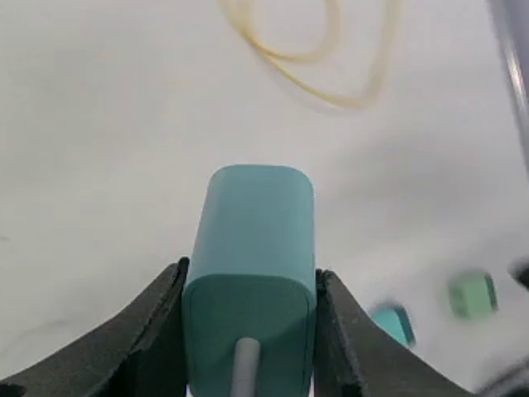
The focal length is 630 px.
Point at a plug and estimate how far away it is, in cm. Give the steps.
Location: (250, 290)
Edges: (184, 289), (316, 289)
Size in the image = 316 − 184 = 132 px
Actual size ≈ 2.7 cm
Distance = focal length × actual size / size in the image = 630 × 2.7 / 132 = 12.9 cm
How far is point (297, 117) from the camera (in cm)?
57.7
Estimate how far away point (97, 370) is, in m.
0.088
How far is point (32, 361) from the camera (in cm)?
42.8
